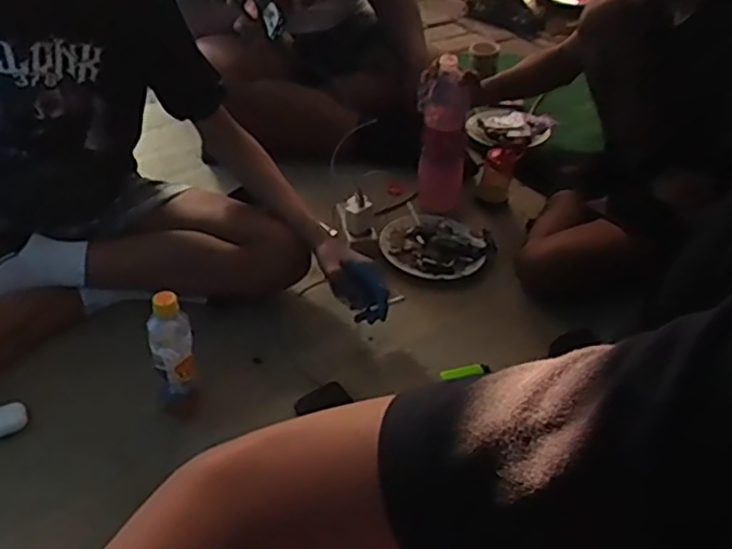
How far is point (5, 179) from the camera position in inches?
40.73

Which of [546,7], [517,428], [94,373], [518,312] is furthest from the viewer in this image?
[546,7]

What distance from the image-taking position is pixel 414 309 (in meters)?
1.124

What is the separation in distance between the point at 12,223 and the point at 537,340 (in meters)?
0.886

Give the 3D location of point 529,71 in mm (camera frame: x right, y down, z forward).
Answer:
(332, -413, 1336)

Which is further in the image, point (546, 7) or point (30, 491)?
point (546, 7)

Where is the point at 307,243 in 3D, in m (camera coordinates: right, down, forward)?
(-0.093, -0.049, 1.045)

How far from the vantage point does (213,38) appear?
1355 millimetres

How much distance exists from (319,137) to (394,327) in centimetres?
58.5

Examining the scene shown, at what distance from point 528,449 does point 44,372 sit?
3.043 feet

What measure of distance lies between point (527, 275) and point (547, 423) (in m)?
0.980

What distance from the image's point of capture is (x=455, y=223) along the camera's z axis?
1292mm

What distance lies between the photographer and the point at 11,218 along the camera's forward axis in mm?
1066

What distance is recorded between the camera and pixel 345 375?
101.0 centimetres

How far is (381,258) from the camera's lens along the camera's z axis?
3.958ft

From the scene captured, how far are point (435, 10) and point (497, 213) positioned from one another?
134.9 cm

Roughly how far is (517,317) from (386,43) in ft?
2.720

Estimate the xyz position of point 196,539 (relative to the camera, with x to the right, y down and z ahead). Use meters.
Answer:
(-0.064, 0.100, 0.248)

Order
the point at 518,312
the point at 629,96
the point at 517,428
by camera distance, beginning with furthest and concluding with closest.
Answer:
1. the point at 629,96
2. the point at 518,312
3. the point at 517,428

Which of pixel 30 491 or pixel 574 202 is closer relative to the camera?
pixel 30 491

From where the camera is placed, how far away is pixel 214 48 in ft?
4.503

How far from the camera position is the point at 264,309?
1.065 m

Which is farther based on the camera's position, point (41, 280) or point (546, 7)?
point (546, 7)
